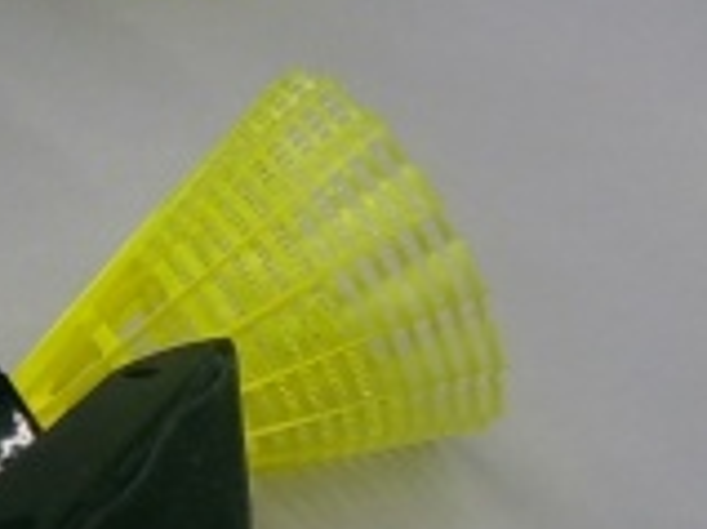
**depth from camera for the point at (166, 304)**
5.3 inches.

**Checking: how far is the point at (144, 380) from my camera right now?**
3.6 inches.

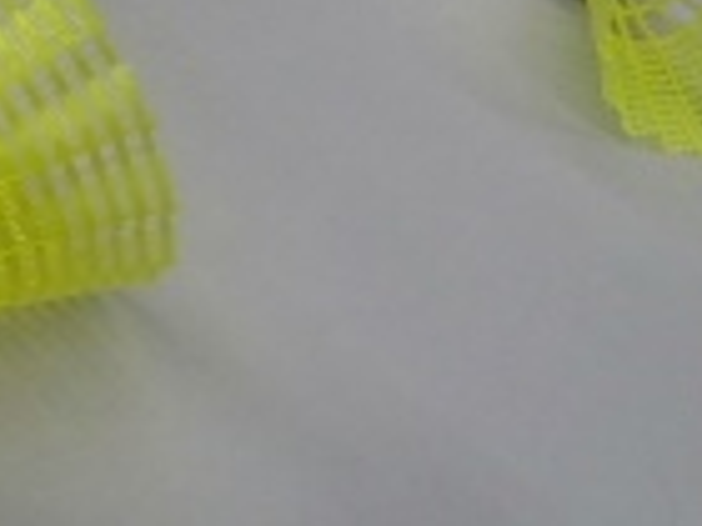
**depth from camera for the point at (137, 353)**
6.5 inches.

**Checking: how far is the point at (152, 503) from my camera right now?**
5.9 inches.

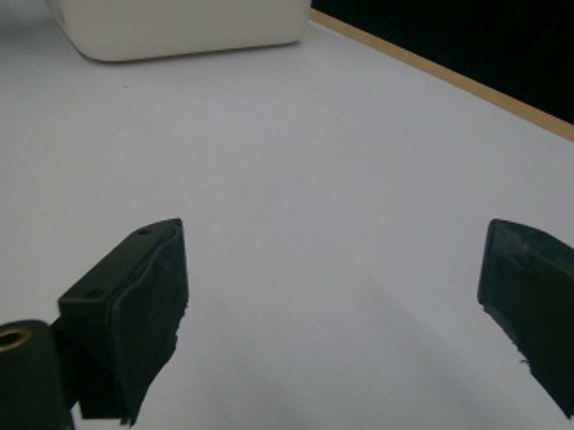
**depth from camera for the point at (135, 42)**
13.6 inches.

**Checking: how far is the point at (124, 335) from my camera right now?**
2.6 inches.

